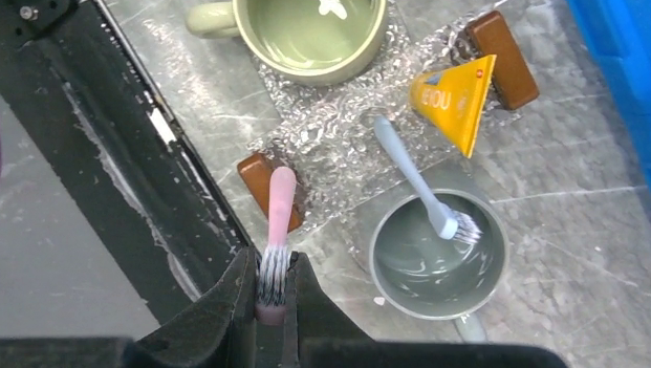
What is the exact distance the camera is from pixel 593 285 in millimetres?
391

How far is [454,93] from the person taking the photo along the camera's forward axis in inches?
9.52

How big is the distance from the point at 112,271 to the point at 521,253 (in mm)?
366

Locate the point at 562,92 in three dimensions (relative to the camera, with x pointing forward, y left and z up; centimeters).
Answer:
(36.0, -17.9, 6.9)

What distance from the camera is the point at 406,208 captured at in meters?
0.373

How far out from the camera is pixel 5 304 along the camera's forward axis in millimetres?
432

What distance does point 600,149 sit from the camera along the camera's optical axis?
14.44 inches

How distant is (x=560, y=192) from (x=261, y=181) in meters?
0.240

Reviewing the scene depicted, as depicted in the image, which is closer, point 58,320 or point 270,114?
point 270,114

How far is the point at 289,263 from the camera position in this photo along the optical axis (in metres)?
0.126

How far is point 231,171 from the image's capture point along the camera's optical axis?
0.389m

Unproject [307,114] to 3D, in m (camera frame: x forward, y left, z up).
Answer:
(0.373, 0.015, 0.056)

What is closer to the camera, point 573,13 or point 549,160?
point 573,13

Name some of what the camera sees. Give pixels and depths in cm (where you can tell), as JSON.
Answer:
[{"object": "yellow-orange toothpaste tube", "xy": [452, 98], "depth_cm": 24.3}, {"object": "small brown block", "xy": [258, 177], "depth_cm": 30.8}, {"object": "clear glittery oval tray", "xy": [332, 129]}]

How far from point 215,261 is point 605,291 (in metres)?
0.335

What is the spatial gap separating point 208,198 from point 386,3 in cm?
22.0

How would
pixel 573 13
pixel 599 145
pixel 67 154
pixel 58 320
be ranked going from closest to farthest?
pixel 573 13 < pixel 599 145 < pixel 67 154 < pixel 58 320

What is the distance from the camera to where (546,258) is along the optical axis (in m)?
0.388
